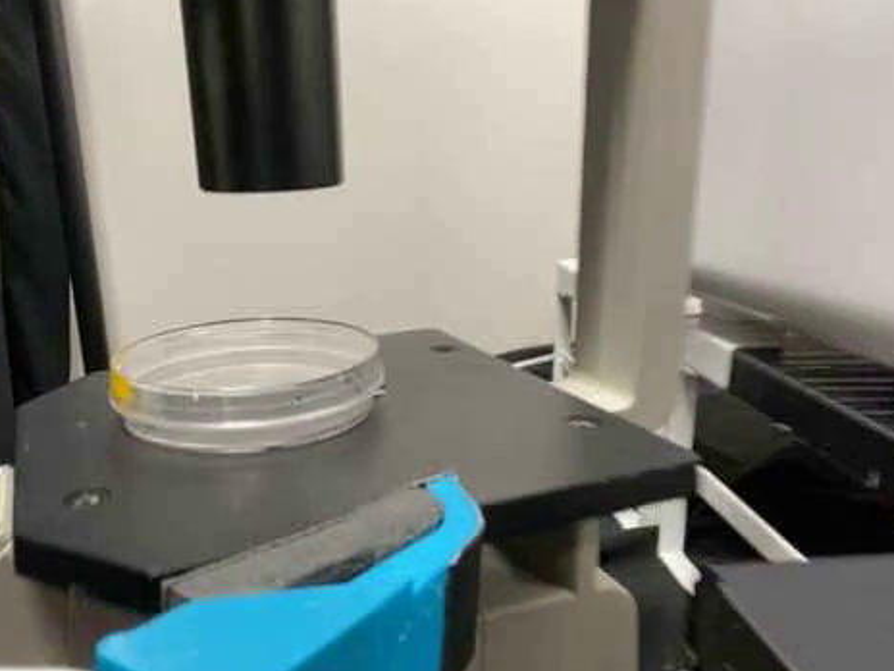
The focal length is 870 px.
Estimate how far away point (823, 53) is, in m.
0.350
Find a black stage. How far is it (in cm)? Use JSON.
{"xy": [507, 440], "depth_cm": 26.2}
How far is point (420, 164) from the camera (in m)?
0.888
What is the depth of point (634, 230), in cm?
30.1
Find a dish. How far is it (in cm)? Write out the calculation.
Location: (245, 417)
Opposite edges: (108, 394), (383, 377)
Span in pixels = √((383 - 108)² + (394 - 377)²) = 276 px
True span ≈ 9.1 cm
Distance = focal length × true span / span in pixels = 870 × 9.1 / 276 = 28.7 cm
